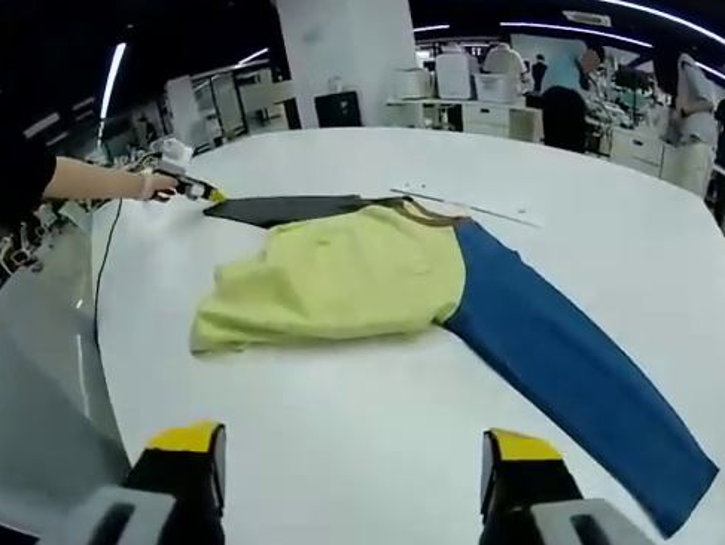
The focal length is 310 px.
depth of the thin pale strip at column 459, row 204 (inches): 20.3
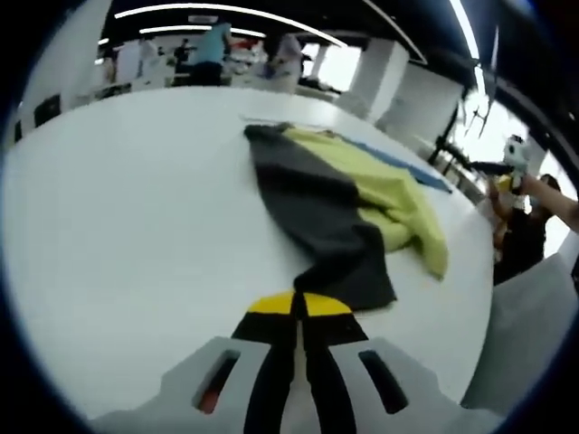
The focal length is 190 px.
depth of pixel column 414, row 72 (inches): 119.2
